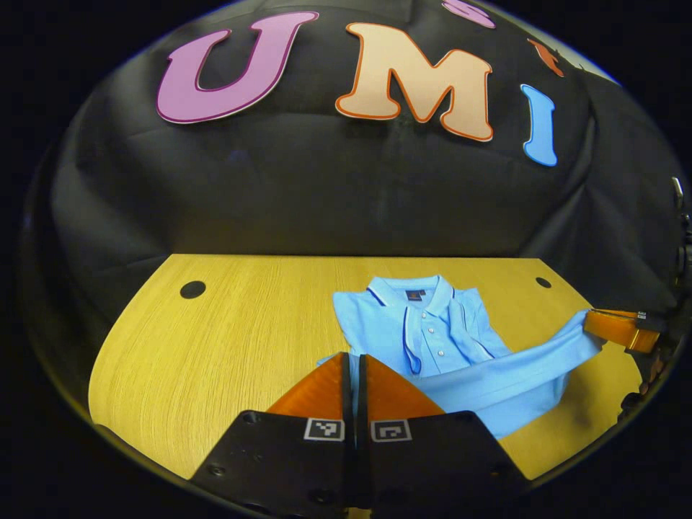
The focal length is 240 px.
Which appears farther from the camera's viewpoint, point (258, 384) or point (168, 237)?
point (168, 237)

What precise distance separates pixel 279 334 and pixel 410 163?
383 mm

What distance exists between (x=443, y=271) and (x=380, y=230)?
0.563 feet

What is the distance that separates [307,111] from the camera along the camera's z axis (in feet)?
0.96

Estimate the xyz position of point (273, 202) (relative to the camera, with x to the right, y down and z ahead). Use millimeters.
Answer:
(-130, -114, 386)

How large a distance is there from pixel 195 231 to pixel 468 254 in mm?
632

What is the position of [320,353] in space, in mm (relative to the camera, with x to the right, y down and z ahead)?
(-33, 133, 265)

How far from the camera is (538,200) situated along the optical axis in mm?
440

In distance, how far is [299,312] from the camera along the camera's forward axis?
0.33m

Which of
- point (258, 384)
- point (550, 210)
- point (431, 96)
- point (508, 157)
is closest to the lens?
point (258, 384)

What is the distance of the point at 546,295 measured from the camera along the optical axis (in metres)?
0.39

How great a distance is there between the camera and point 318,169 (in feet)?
1.18

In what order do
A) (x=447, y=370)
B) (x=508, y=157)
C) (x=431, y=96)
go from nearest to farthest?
1. (x=447, y=370)
2. (x=431, y=96)
3. (x=508, y=157)

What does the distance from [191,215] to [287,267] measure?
231 millimetres

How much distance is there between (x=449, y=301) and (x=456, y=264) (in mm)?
188

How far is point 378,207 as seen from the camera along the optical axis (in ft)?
1.39

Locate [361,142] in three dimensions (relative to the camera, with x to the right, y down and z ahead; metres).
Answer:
(0.024, -0.223, 0.340)

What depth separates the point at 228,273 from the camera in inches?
15.53

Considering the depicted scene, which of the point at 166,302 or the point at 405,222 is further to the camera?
the point at 405,222

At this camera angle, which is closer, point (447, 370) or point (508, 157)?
point (447, 370)

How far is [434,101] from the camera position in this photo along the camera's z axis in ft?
0.97

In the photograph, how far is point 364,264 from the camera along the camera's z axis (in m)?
0.47

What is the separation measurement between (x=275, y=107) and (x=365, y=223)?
0.30 meters
